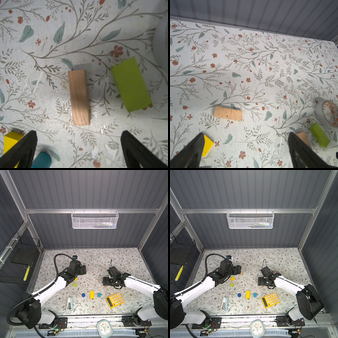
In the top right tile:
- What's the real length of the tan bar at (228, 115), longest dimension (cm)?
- It's 7.5 cm long.
